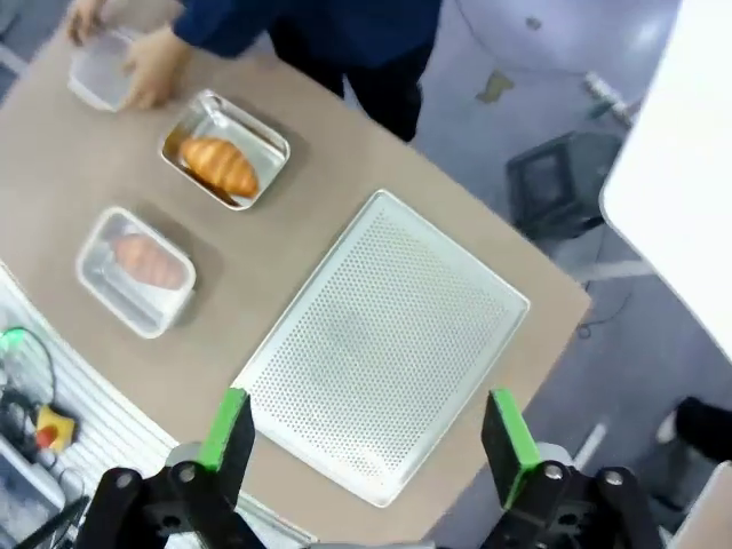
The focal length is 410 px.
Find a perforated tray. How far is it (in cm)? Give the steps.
Position in the image: (383, 344)
Opposite edges: (300, 459), (458, 245)
Apparent size = √((458 - 300)² + (459 - 245)²) = 266 px
Physical size ≈ 41.3 cm
Depth = focal length × physical size / apparent size = 410 × 41.3 / 266 = 63.7 cm
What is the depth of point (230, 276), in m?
0.604
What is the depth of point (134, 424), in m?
0.710
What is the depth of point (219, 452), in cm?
10.2
